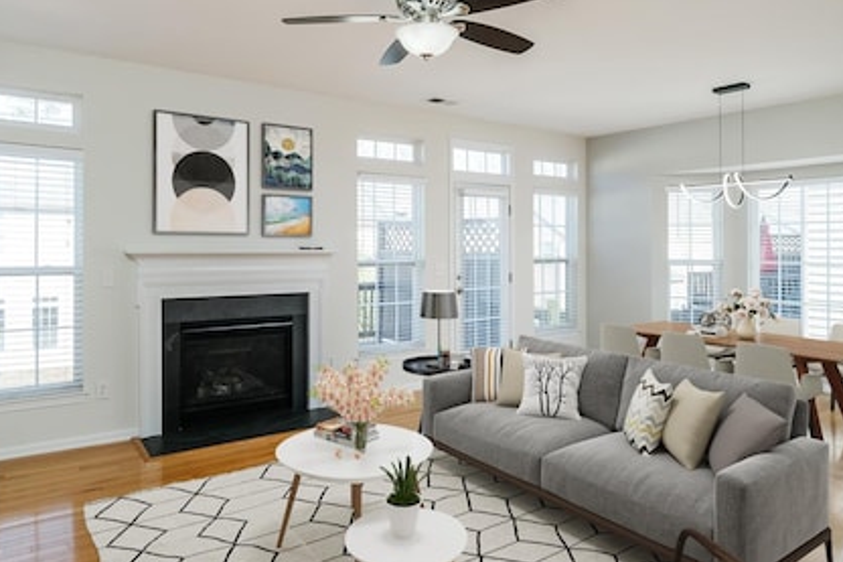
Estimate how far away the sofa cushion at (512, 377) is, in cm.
386.1
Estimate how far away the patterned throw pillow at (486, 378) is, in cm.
396.3
